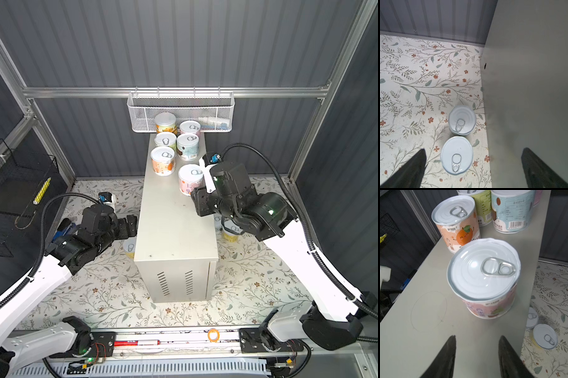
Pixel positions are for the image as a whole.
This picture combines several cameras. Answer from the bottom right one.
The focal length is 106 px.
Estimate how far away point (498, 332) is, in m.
0.13
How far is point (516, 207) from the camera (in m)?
0.17
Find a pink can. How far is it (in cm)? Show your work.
Location: (484, 278)
Edge pixels: (447, 268), (516, 285)
Apparent size = sqrt((516 - 447)^2 + (285 - 268)^2) = 71 px
Actual size ≈ 7.3 cm
Depth = focal length * actual size / apparent size = 106 * 7.3 / 71 = 10.9 cm
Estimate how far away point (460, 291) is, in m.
0.10
